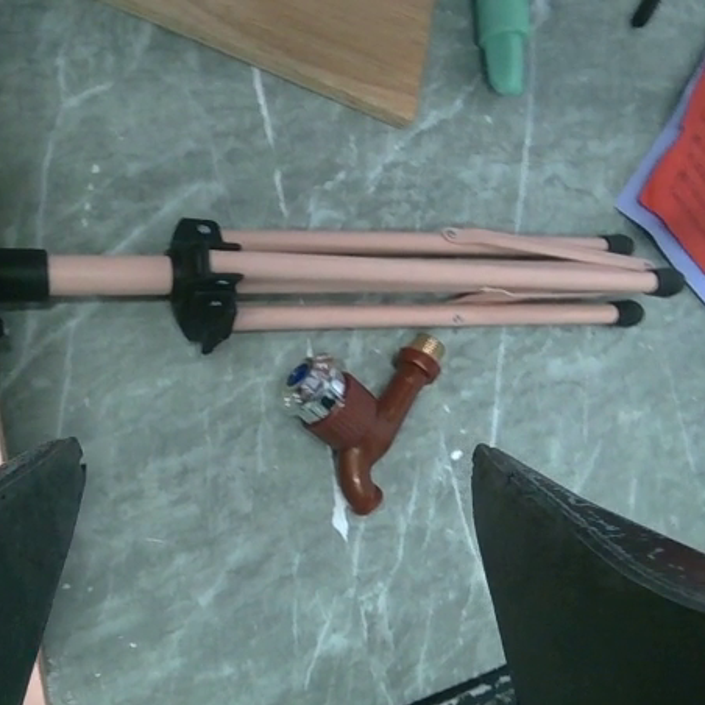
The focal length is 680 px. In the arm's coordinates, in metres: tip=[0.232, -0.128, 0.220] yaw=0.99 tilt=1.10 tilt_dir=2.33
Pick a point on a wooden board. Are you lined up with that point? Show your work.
Wooden board: pixel (342, 46)
Spot straight below the gripper: (120, 472)
Gap right in the image ≈ 0.111 m
Gap up in the image ≈ 0.251 m
Image right, in the arm's axes = (cos(yaw), sin(yaw)) = (cos(0.99), sin(0.99)) = (0.549, 0.836)
Image up, in the arm's axes = (-sin(yaw), cos(yaw)) = (-0.836, 0.549)
Move = gap right × image right + gap up × image up = 0.111 × (0.549, 0.836) + 0.251 × (-0.836, 0.549) = (-0.149, 0.231) m
Target = tip + move = (0.232, -0.128) + (-0.149, 0.231) = (0.083, 0.103) m
Distance to move = √((-0.149)² + 0.231²) = 0.275 m
Lined up (within 0.02 m)? 0.275 ≥ 0.02, so no
